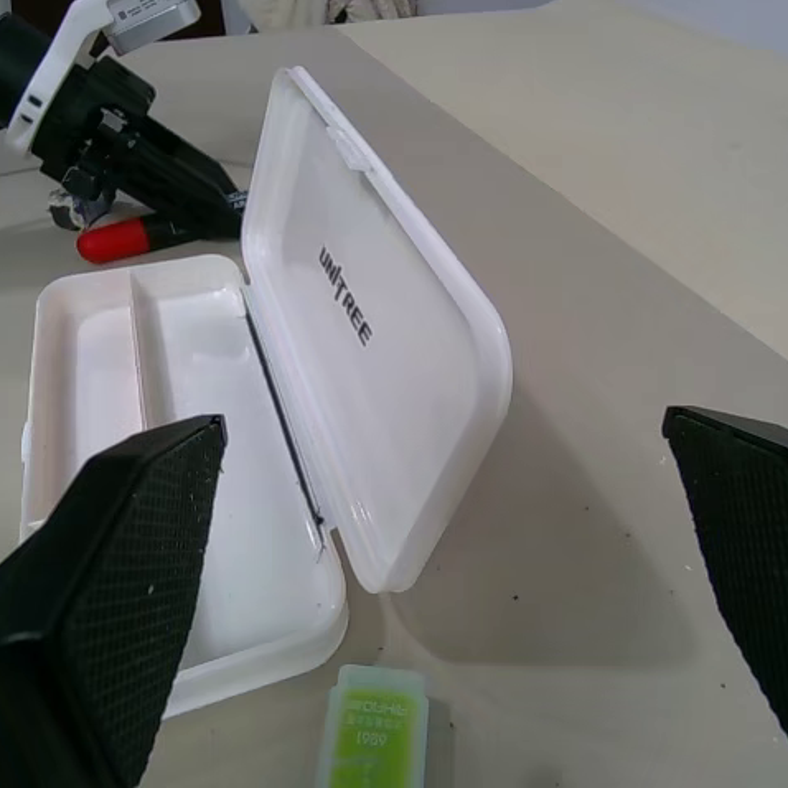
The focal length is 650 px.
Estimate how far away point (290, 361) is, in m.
0.24
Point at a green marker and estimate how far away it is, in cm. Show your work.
Location: (379, 706)
Edges: (325, 725), (425, 732)
Apparent size = sqrt((425 - 325)^2 + (732 - 725)^2) = 100 px
Real size: about 2.5 cm
Distance from the camera = focal length * real size / apparent size = 650 * 2.5 / 100 = 16.2 cm
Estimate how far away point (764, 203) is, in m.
0.40
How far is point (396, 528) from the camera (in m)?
0.17
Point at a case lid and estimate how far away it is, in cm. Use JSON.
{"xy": [388, 350], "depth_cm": 18.1}
